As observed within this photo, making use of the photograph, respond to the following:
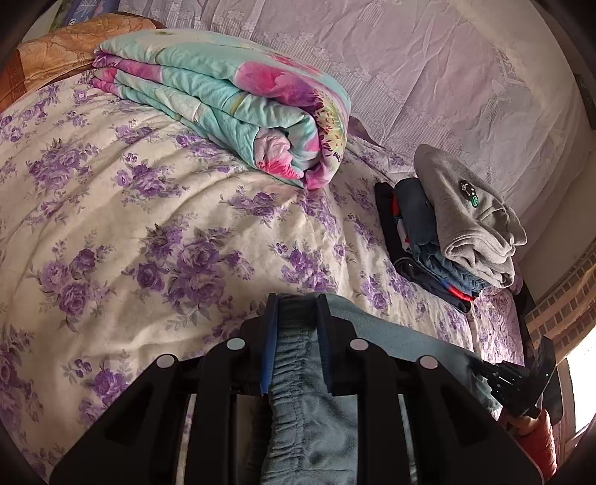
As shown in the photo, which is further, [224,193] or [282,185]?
[282,185]

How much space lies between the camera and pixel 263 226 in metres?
0.186

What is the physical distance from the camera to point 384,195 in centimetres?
43.8

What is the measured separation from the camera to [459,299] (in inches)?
13.83

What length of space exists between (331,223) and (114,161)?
0.233 m

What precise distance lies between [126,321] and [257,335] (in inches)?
3.02

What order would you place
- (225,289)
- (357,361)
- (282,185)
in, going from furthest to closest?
(282,185)
(225,289)
(357,361)

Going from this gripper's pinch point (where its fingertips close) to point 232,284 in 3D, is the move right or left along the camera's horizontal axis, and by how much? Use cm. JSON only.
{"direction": "left", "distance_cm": 4.0}

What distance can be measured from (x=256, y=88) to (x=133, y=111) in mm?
151

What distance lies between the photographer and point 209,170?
0.656 ft

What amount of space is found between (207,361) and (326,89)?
1.199 ft

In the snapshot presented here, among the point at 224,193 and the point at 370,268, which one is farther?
the point at 370,268

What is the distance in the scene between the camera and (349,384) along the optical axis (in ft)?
0.201

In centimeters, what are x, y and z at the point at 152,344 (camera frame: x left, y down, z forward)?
(7.5, 5.2, 9.4)

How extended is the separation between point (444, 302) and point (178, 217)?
0.411m

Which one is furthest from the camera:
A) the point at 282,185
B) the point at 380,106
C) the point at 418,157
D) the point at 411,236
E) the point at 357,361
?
the point at 380,106

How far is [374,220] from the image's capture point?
362 mm

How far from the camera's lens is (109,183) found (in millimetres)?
127

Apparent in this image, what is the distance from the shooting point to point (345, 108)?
355 millimetres

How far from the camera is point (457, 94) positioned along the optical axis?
0.424 m

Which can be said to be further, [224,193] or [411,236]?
[411,236]

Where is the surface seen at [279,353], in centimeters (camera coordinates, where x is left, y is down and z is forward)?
(0.8, 5.3, 10.3)

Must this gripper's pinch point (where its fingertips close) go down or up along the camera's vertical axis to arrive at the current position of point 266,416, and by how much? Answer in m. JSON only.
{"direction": "down", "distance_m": 0.044}

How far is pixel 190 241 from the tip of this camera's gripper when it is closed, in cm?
8.3

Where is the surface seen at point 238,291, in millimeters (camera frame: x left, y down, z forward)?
(36, 29, 138)

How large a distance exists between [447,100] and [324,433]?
2.444 ft

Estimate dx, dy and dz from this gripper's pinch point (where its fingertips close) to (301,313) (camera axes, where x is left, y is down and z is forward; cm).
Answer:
(-0.3, 0.2, -1.2)
